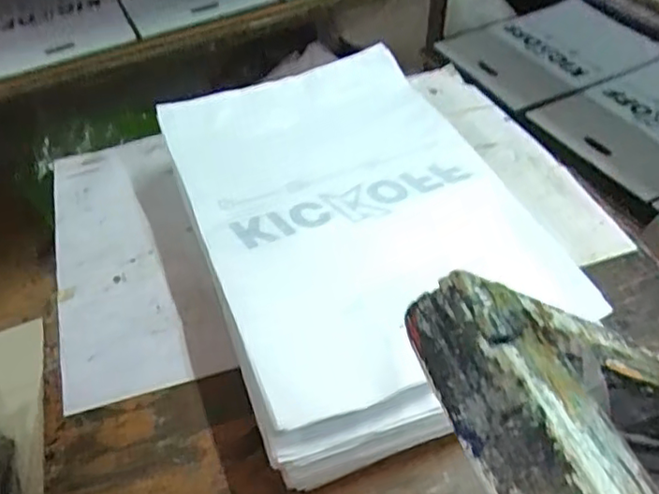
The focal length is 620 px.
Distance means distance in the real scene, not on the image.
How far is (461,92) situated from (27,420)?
4.145 feet

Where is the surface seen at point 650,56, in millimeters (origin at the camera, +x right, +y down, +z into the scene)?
(880, -527, 1793)

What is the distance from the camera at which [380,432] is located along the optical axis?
592 mm

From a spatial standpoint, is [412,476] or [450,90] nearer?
[412,476]

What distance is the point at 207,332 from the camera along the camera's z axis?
723 millimetres

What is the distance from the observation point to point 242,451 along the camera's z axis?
0.639 meters

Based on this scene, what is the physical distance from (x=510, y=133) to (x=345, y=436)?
56.4cm

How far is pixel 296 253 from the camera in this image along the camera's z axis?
72.6 centimetres

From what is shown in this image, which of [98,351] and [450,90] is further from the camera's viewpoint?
[450,90]

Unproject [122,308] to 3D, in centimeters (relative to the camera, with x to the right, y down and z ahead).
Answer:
(-26.2, 7.7, 75.9)

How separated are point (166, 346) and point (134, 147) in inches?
15.81

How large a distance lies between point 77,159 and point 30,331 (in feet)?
3.225

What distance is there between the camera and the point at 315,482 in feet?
1.966

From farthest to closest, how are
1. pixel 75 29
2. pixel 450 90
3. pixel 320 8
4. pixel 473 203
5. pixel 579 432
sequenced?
pixel 320 8 → pixel 75 29 → pixel 450 90 → pixel 473 203 → pixel 579 432

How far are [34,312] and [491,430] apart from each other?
5.936 ft

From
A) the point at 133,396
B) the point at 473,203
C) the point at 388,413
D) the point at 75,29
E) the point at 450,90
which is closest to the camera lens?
the point at 388,413

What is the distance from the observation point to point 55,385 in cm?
68.8

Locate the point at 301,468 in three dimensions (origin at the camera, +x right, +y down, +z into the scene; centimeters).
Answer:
(-2.7, 20.6, 57.9)

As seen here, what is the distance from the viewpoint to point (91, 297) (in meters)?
0.775

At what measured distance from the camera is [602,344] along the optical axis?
28.3 cm

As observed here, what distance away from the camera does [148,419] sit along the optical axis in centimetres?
65.5

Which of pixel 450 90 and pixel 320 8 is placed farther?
pixel 320 8

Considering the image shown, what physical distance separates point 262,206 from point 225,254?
0.083m
